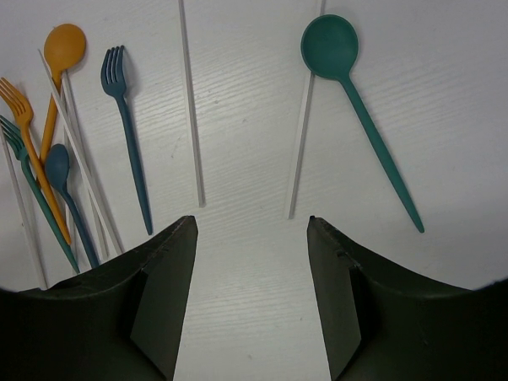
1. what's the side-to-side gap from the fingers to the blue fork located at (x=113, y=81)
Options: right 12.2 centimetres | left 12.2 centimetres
left 12.2 centimetres
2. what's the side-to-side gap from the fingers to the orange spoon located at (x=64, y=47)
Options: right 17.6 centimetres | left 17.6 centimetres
left 17.6 centimetres
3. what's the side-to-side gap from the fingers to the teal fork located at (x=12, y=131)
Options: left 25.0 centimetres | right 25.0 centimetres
left 25.0 centimetres
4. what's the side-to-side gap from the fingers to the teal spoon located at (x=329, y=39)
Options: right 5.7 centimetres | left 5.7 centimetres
right 5.7 centimetres
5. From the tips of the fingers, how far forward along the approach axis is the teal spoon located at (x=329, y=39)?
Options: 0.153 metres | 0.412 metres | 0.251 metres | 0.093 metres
0.153 metres
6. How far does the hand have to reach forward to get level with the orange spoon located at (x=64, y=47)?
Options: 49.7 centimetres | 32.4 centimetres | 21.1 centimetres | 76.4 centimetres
21.1 centimetres
